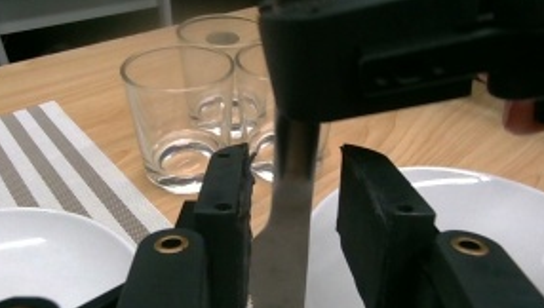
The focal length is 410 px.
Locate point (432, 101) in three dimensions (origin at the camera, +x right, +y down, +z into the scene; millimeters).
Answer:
(27, -9, 70)

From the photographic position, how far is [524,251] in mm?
254

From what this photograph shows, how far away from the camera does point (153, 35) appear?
0.54 m

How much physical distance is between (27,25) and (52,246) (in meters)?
1.72

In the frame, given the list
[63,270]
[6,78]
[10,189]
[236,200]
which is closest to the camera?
[236,200]

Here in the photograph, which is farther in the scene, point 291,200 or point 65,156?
point 65,156

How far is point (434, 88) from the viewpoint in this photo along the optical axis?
2.66 inches

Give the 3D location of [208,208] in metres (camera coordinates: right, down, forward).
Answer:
(-0.014, 0.012, 0.091)

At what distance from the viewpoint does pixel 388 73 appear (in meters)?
0.06

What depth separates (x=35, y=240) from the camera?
0.764ft

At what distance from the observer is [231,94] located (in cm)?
26.5

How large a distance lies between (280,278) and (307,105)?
69 mm

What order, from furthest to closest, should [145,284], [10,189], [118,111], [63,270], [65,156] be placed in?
1. [118,111]
2. [65,156]
3. [10,189]
4. [63,270]
5. [145,284]

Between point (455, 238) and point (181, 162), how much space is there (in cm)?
21.0

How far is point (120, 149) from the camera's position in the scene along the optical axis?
32.9 centimetres

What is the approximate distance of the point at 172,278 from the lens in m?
0.07

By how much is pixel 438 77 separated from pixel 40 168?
31.4 cm

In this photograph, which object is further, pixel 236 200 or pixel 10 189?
pixel 10 189

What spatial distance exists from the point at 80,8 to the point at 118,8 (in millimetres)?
164

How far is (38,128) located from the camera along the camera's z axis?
349 millimetres

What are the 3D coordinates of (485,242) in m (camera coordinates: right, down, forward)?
(0.043, 0.018, 0.085)

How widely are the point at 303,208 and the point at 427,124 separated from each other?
306 mm

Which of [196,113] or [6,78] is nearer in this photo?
[196,113]
